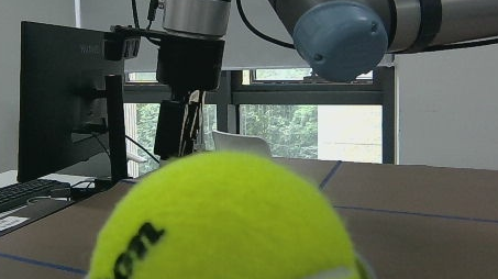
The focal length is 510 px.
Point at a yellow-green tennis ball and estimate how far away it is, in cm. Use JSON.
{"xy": [223, 258], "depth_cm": 11.9}
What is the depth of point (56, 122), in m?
1.09
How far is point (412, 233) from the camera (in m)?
0.76
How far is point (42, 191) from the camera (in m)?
1.38
